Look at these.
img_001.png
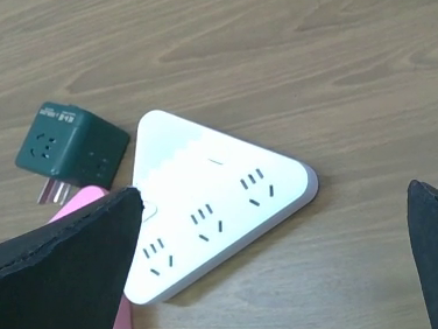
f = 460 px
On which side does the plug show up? left
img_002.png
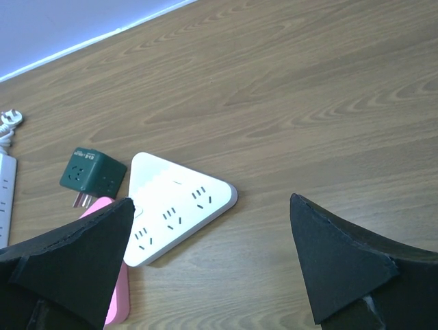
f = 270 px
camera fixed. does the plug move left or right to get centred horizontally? right
